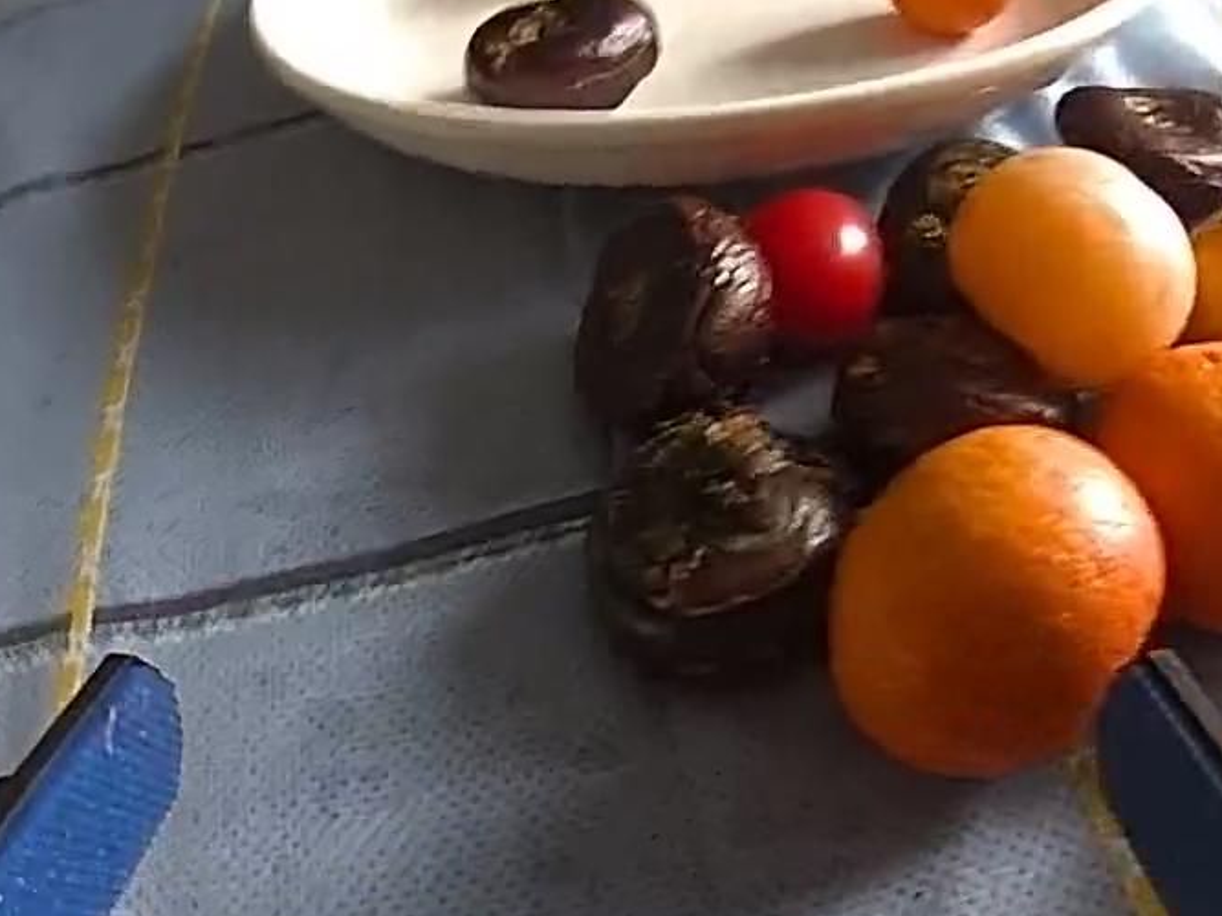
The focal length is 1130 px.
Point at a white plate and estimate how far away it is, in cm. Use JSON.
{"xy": [790, 61], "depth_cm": 28.2}
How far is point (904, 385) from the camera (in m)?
0.167
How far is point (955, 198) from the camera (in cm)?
20.5
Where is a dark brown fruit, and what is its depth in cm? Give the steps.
Position in the image: (585, 44)
Opposite edges: (468, 47), (658, 47)
Apparent span = 658 - 468 = 190 px
Real span ≈ 4.6 cm
Depth = focal length × real span / apparent span = 1130 × 4.6 / 190 = 27.4 cm
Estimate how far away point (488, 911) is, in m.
0.143
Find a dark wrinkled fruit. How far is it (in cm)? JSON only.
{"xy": [676, 317], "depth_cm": 18.5}
